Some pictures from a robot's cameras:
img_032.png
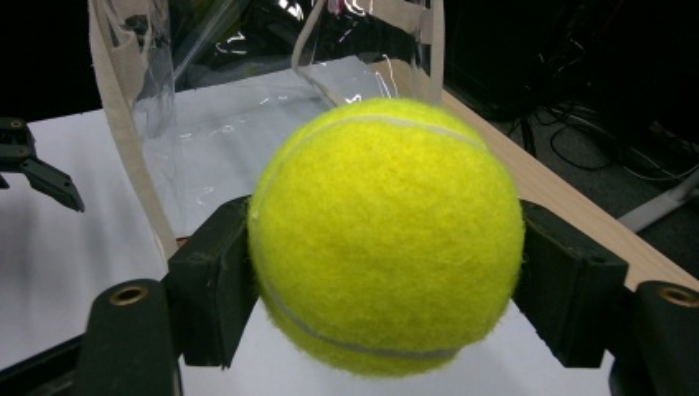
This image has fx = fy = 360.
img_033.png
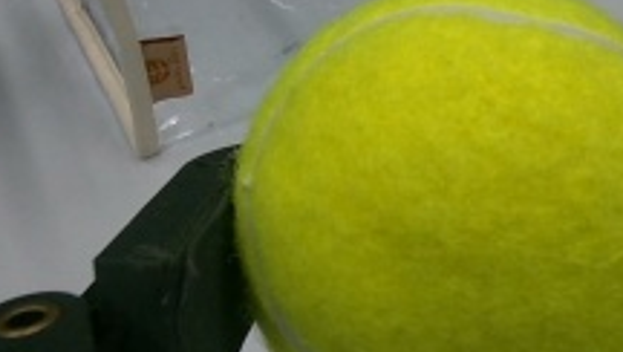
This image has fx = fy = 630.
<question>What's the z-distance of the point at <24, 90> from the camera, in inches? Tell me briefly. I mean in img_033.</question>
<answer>Looks like 12.7 inches.</answer>
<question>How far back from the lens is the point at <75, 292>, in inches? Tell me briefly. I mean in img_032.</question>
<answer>About 10.5 inches.</answer>
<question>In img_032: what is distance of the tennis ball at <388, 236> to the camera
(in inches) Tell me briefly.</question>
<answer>2.0 inches.</answer>
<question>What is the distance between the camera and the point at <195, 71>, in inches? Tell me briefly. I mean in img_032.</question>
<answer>Maybe 16.1 inches.</answer>
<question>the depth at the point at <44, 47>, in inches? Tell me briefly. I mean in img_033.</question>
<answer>Estimated at 13.5 inches.</answer>
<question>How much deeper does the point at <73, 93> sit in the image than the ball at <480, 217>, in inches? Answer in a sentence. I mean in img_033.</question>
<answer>I'd say 10.7 inches.</answer>
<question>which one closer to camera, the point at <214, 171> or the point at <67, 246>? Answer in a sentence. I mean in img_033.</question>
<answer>That's the point at <214, 171>.</answer>
